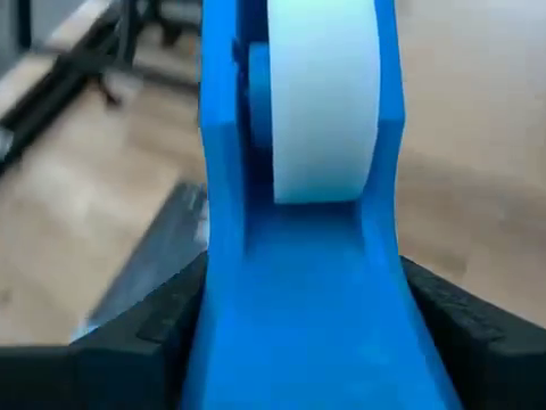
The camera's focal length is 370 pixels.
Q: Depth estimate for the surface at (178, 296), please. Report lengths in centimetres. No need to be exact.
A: Approx. 7 cm
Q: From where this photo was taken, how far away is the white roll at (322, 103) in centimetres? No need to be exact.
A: Approx. 7 cm
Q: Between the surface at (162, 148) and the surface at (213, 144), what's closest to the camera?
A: The surface at (213, 144)
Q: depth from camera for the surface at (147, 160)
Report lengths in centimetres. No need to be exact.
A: Approx. 47 cm
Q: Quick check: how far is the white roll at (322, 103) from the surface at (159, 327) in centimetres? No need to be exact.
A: Approx. 5 cm
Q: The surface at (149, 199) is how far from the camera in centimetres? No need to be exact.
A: Approx. 43 cm
